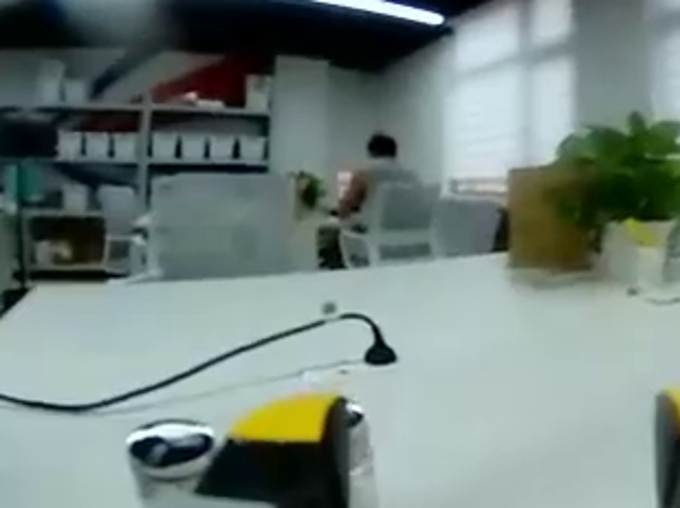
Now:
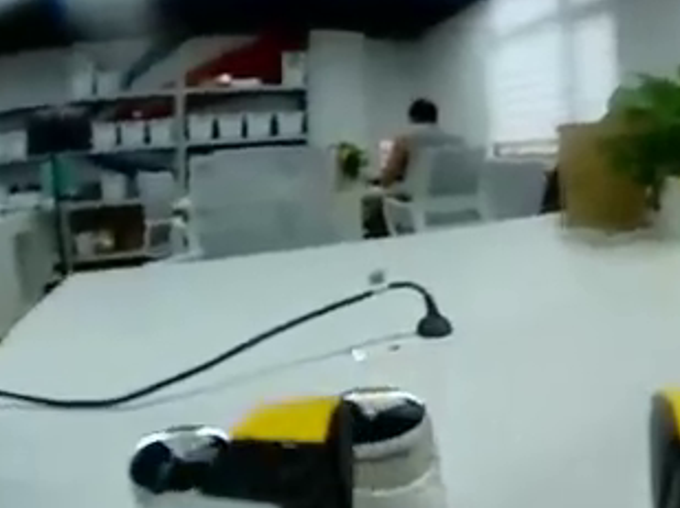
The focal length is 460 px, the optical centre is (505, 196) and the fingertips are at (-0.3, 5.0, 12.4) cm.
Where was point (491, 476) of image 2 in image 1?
[427, 482]
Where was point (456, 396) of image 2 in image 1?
[401, 415]
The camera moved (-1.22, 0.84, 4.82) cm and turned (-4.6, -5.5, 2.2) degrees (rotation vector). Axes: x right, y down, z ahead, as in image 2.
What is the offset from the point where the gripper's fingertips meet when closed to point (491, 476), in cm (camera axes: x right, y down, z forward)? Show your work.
Same point in image 1: (427, 482)
Lens distortion: too large to triangulate
Depth by eye ≈ 23.3 cm
Right of the camera ≈ -0.8 cm
Down from the camera ≈ 16.4 cm
Offset = (right, down, depth) - fingertips = (-0.8, 16.4, 23.3) - (-0.3, 5.0, 12.4) = (-0.5, 11.4, 10.9) cm
Between the fingers? no
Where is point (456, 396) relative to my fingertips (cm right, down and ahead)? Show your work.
Same point in image 1: (401, 415)
Lens distortion: too large to triangulate
Depth by eye ≈ 33.1 cm
Right of the camera ≈ -3.8 cm
Down from the camera ≈ 15.5 cm
Offset = (right, down, depth) - fingertips = (-3.8, 15.5, 33.1) - (-0.3, 5.0, 12.4) = (-3.5, 10.5, 20.7) cm
Between the fingers? no
